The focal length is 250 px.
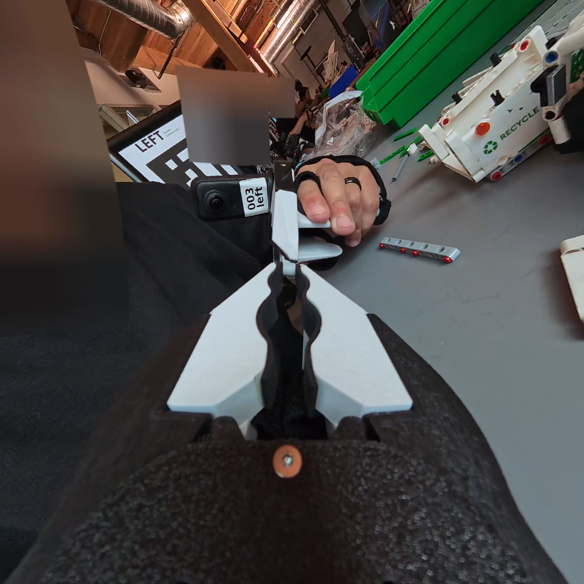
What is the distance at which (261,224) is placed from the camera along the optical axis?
0.447 meters

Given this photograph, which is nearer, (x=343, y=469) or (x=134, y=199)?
(x=343, y=469)

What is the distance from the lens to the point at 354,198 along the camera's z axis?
0.217m

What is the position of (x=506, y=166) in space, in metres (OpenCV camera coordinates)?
(0.168, -0.098, 0.192)

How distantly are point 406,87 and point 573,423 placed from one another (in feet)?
1.707

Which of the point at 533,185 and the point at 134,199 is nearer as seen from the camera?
the point at 533,185

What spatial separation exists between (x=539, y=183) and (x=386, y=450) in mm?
218

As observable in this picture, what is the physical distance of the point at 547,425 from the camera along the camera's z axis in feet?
0.315

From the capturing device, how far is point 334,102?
54.3 centimetres

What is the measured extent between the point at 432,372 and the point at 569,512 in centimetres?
7.1

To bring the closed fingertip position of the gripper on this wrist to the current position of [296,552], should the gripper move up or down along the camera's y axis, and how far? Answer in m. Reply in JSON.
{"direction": "down", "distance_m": 0.056}

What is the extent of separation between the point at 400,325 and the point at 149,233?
1.075ft

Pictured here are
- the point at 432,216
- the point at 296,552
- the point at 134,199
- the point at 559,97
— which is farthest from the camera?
the point at 134,199

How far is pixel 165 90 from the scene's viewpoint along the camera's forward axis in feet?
12.634

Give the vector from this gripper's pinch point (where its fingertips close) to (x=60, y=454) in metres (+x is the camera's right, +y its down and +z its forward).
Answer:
(-0.173, 0.137, 0.031)

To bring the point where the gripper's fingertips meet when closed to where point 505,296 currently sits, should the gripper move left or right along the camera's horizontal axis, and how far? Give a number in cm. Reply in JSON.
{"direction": "right", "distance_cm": 12.1}

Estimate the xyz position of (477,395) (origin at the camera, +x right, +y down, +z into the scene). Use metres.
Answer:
(0.090, 0.050, 0.118)

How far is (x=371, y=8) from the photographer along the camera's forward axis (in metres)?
1.031

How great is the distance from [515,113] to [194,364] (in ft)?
0.839

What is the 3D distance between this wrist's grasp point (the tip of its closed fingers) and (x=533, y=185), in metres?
0.180

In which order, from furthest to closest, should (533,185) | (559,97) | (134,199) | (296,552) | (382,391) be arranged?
(134,199) → (533,185) → (559,97) → (382,391) → (296,552)

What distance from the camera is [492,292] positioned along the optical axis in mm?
144

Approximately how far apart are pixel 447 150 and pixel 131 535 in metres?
0.325

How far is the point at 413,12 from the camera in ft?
3.129

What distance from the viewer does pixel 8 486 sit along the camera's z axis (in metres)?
0.168

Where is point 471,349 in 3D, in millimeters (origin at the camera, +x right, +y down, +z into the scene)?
(98, 32, 133)
